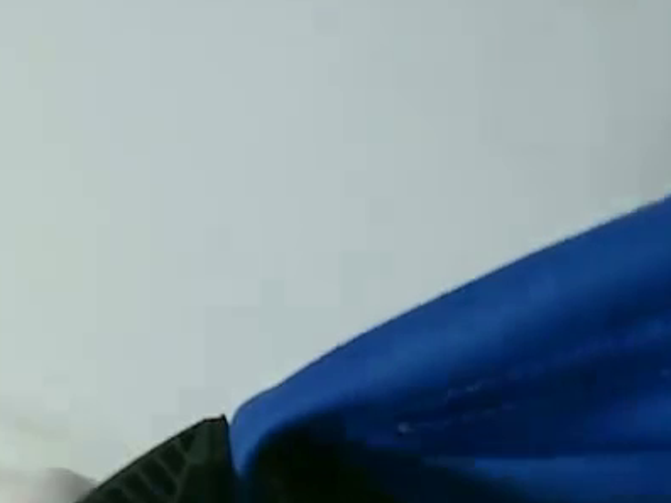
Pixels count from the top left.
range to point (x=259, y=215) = 0.48 m
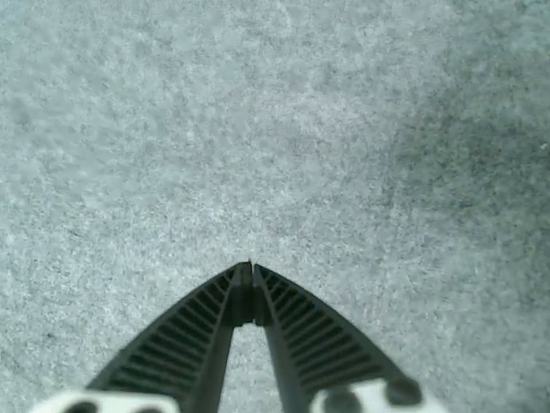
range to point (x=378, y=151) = 0.24 m
